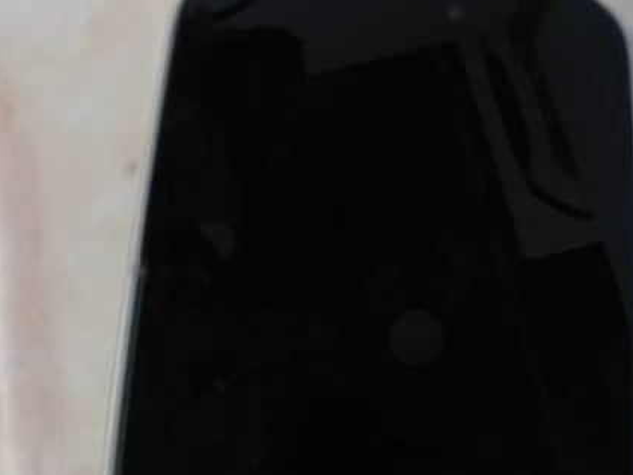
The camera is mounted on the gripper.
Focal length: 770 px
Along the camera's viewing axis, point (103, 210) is 114 millimetres out.
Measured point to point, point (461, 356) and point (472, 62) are 45 millimetres apart.
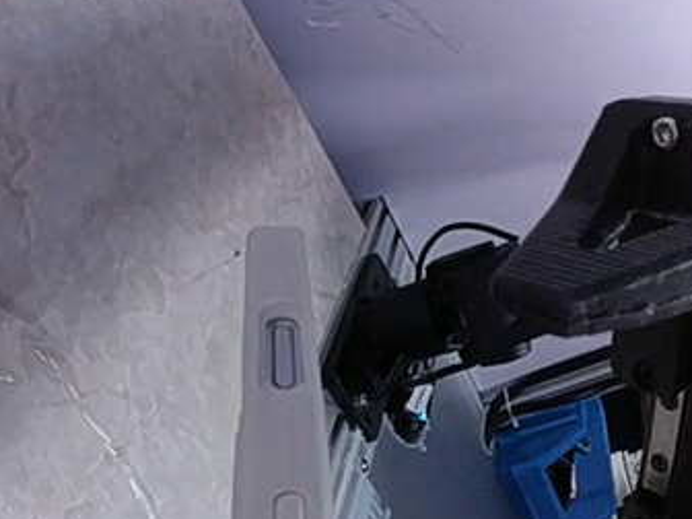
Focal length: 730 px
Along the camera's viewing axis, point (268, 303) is 124 millimetres out.
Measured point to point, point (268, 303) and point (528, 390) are 758 millimetres apart.
